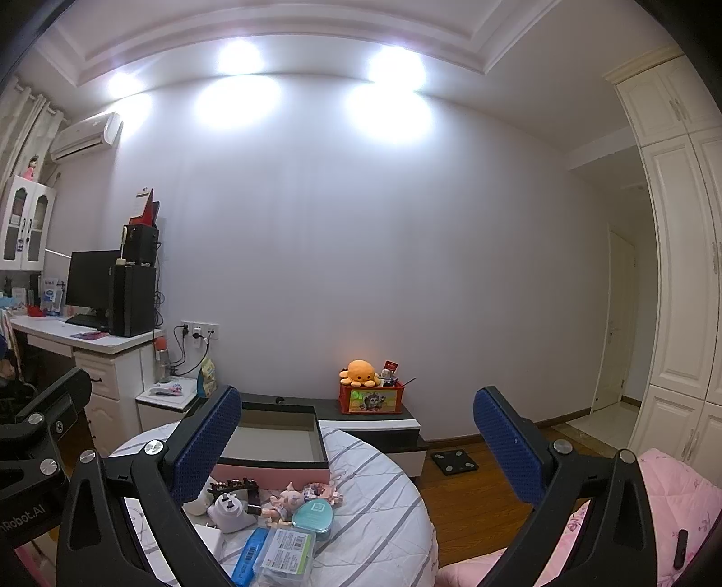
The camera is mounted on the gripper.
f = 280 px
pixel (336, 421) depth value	129.1 cm
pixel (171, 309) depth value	138.5 cm
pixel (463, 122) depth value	162.5 cm
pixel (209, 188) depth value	137.7 cm
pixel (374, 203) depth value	155.4 cm
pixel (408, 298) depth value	162.7 cm
